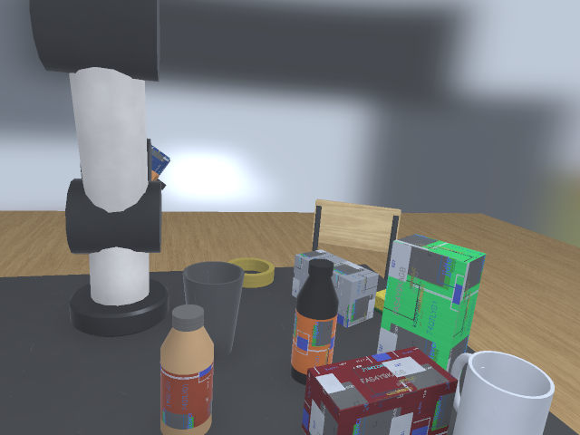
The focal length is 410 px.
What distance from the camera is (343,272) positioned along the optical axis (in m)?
0.656

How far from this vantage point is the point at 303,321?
482 millimetres

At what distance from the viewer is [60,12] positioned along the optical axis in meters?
0.396

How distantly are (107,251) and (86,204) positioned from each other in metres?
0.071

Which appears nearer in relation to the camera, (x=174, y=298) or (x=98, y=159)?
(x=98, y=159)

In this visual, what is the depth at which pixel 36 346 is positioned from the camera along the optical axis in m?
0.532

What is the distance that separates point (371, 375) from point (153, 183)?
0.386 m

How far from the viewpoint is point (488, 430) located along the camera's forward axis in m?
0.357

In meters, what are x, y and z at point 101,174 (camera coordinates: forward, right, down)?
(0.509, -0.236, -0.054)

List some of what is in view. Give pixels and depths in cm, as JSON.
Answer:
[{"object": "box", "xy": [430, 298], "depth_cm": 49.4}, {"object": "bottle", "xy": [187, 374], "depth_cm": 38.1}, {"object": "mug", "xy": [498, 404], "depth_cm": 34.8}]

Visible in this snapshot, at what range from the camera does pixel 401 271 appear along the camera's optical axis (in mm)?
518

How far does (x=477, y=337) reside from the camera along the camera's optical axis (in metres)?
2.539

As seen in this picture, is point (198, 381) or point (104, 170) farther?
point (104, 170)

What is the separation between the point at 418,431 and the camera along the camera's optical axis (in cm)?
40.7

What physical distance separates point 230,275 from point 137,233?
0.454ft

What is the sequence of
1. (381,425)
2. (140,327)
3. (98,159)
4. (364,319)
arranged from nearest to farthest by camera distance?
1. (381,425)
2. (98,159)
3. (140,327)
4. (364,319)

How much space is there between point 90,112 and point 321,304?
0.345 m

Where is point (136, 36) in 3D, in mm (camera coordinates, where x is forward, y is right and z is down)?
(421, -159, -187)
